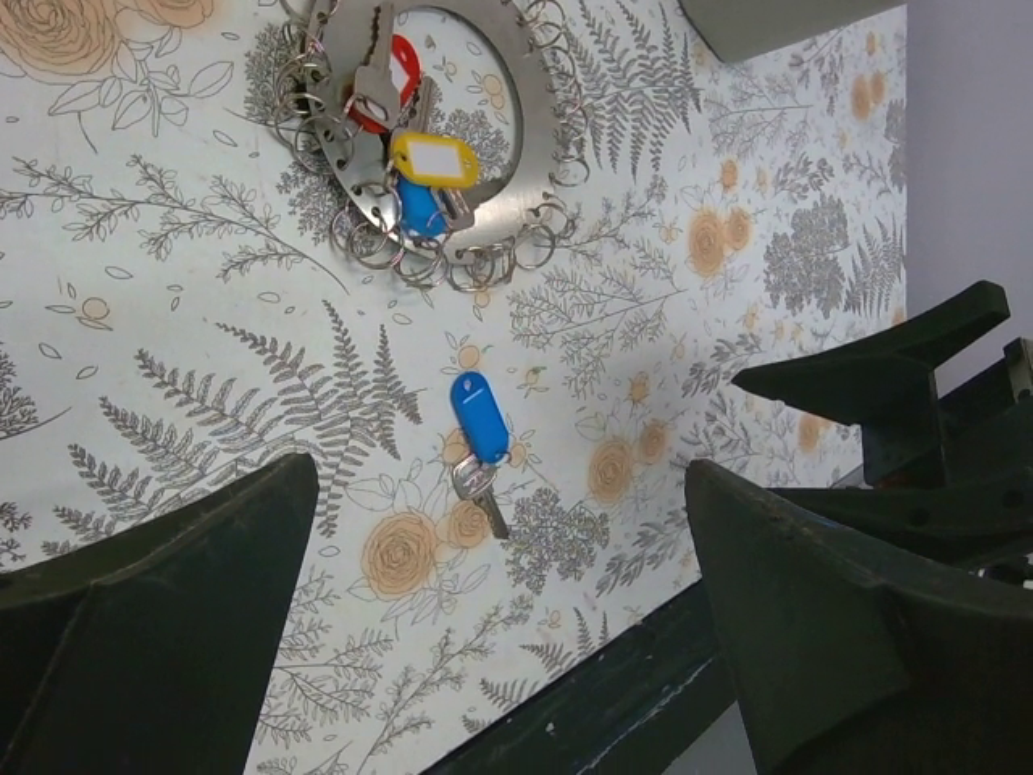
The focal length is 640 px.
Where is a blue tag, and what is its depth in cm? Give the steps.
Pixel: (481, 423)
Opposite edges: (461, 375), (499, 463)
Span in the image = sqrt((499 - 461)^2 + (463 - 375)^2) = 96 px
True span: about 4.9 cm
Distance = focal length * true span / span in the image = 640 * 4.9 / 96 = 32.7 cm
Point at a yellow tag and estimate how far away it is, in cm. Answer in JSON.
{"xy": [439, 162], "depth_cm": 27.7}
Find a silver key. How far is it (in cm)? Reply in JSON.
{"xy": [472, 477], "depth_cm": 31.6}
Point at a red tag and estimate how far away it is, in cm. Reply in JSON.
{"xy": [407, 71], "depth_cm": 27.3}
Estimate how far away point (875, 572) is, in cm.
8.0
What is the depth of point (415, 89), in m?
0.279
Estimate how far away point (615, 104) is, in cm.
36.2
